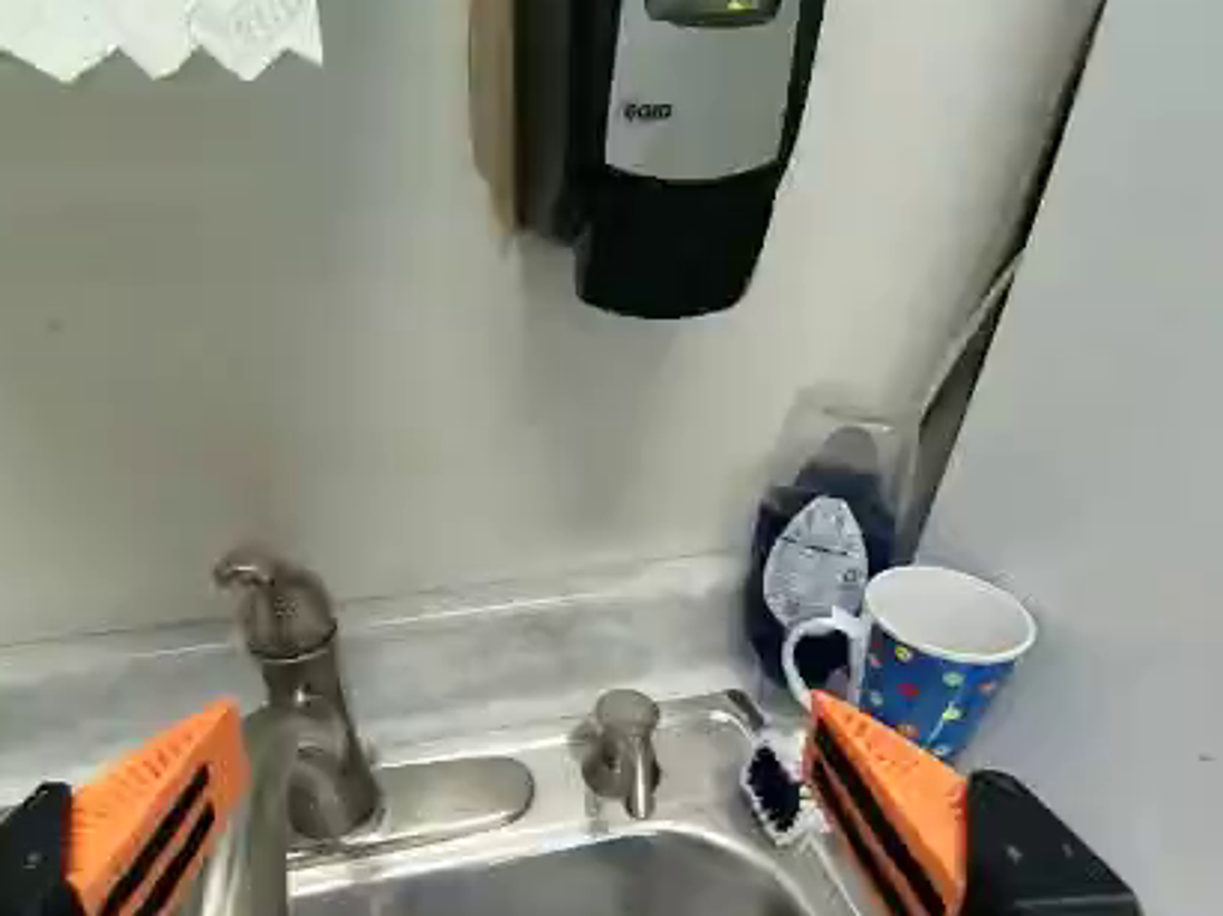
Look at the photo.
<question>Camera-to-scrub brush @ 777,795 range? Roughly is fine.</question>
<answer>It's 443 millimetres away.</answer>
